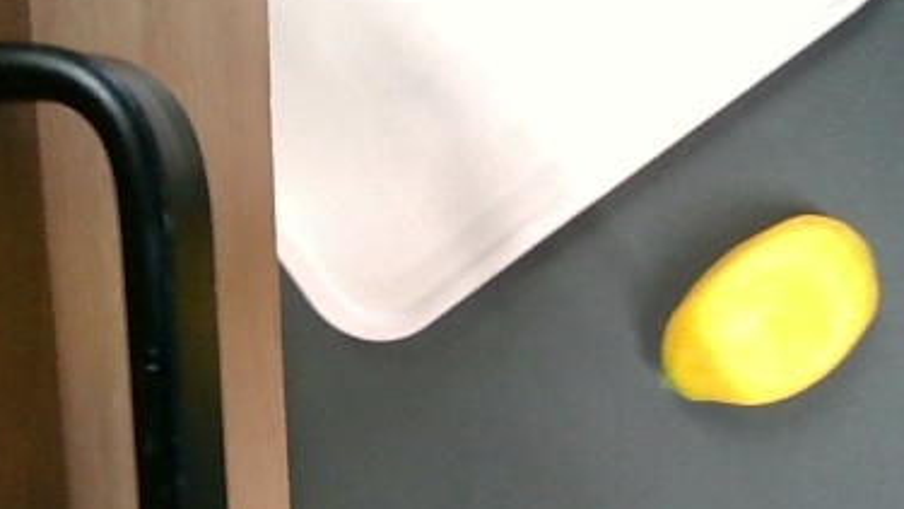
Q: If pixel size alone were used to judge real size, would that method underestimate or overestimate the handle bar relative to the yellow lemon?
A: Overestimate.
Q: If the photo were read like a map with north at the top, which of the yellow lemon or the handle bar would be further south?
A: The handle bar.
Q: Suppose one were moved onto the camera's line of sight to the other, both keeping their distances. Which of the handle bar or the yellow lemon would do the blocking?
A: The handle bar.
Q: Cropping slivers off the image's lower edge, which object is lost sooner, the yellow lemon or the handle bar?
A: The handle bar.
Q: In image pixel coordinates, with x growing rightward, does the handle bar have a smaller x value than the yellow lemon?
A: Yes.
Q: Measured horizontally, which side edge of the photo is a longer distance from the yellow lemon: left or right?
A: Left.
